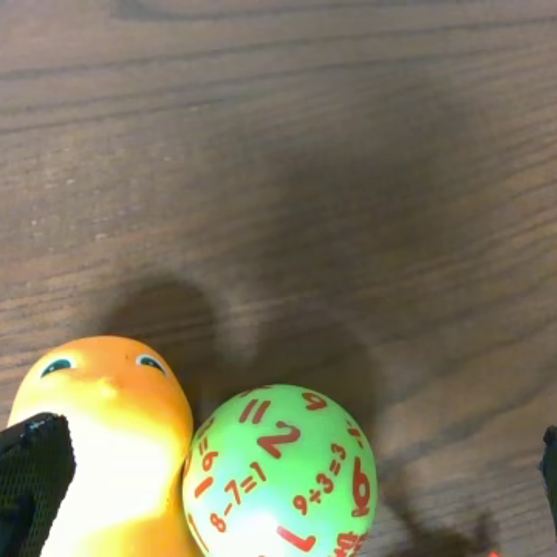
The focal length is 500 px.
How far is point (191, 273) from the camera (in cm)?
22.8
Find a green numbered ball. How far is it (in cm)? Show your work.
Pixel: (279, 464)
Endpoints: (184, 471), (375, 471)
Apparent span = 375 - 184 = 191 px
Real span ~ 6.1 cm
Depth = focal length * real span / apparent span = 500 * 6.1 / 191 = 16.0 cm
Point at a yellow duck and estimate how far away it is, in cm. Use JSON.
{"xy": [102, 381], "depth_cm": 15.6}
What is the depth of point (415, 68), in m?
0.252
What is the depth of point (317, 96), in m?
0.249
